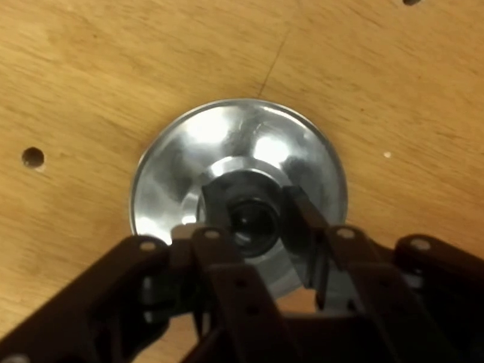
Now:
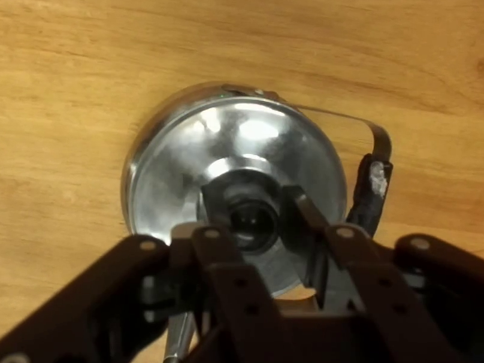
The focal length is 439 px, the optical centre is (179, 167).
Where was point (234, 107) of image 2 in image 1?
moved
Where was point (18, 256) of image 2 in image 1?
out of view
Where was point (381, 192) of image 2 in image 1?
moved
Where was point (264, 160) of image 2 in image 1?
moved
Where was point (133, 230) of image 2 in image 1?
moved
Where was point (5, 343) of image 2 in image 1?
on the gripper
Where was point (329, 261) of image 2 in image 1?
on the gripper
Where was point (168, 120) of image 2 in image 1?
moved
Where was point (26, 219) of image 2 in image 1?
out of view
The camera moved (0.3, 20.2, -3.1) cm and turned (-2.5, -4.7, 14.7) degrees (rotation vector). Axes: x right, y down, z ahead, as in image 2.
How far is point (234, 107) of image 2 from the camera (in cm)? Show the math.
Match in image 1: it moved, so can't triangulate
Depth ~ 18.3 cm
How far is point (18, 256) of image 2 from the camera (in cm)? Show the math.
Match in image 1: out of view, so can't triangulate
Depth ~ 30.2 cm
